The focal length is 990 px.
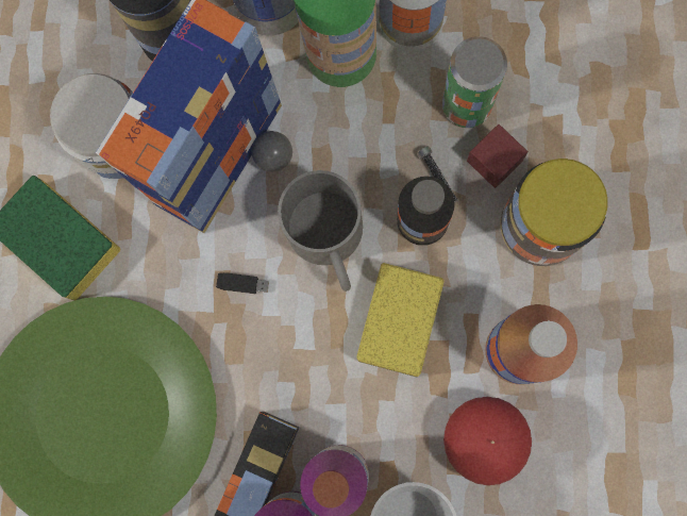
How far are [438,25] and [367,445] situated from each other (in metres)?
0.44

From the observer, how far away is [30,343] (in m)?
1.02

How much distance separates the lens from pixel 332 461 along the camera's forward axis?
2.842ft

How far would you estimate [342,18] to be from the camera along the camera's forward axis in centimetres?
87.1

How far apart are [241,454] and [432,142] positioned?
37.7cm

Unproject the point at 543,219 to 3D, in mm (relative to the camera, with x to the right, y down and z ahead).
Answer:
(182, -35, 897)

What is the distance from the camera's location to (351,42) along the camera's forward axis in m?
0.93

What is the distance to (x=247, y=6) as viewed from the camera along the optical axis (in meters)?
1.00

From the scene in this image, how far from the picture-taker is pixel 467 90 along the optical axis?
92.3 centimetres

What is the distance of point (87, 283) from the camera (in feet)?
3.36

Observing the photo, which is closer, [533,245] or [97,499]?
[533,245]

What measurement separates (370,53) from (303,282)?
9.62 inches

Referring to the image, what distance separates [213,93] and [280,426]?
337 mm

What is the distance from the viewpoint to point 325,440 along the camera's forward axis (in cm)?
100.3

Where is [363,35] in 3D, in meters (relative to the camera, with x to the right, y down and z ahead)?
(0.019, -0.211, 0.935)

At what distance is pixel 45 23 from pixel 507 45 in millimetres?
504

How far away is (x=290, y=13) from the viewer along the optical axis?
3.387ft

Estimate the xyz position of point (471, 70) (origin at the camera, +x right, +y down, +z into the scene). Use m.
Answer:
(0.119, -0.174, 0.915)

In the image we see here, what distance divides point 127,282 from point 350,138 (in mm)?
279
